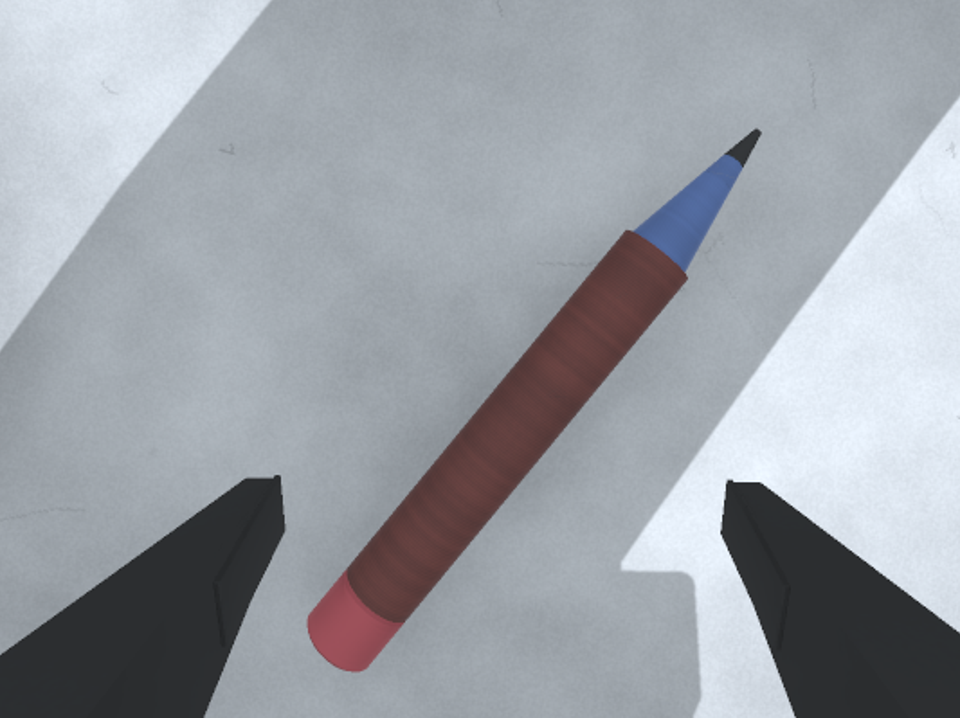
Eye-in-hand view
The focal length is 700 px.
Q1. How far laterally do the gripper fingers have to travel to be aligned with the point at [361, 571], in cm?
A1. left: 3.0 centimeters

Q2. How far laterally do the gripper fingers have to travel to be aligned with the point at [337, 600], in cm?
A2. left: 3.4 centimeters

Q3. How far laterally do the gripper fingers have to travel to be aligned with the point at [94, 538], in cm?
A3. left: 9.3 centimeters

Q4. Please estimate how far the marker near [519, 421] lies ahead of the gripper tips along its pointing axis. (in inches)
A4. 1.3 inches

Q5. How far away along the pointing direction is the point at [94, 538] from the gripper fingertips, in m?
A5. 0.042 meters

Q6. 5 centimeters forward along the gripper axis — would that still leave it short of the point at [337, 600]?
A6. no

